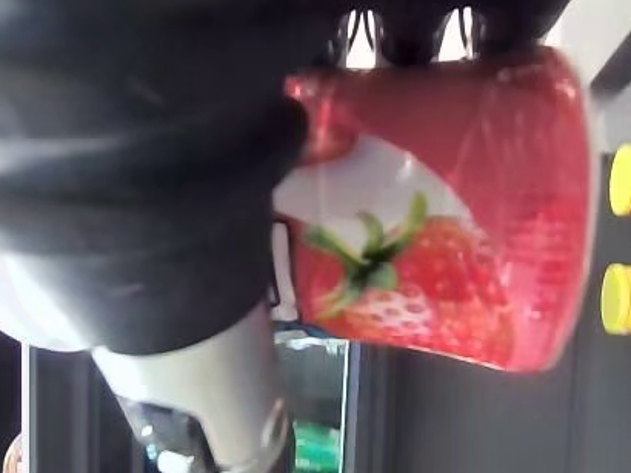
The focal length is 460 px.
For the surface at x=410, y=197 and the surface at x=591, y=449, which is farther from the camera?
The surface at x=591, y=449.
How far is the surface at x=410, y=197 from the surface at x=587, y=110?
About 3.4 centimeters.
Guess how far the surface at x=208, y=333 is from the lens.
About 7.8 centimeters.
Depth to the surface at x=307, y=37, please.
About 6.1 centimeters.
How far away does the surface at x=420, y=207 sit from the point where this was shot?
About 8.5 centimeters.
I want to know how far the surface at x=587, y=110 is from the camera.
About 8.1 centimeters.
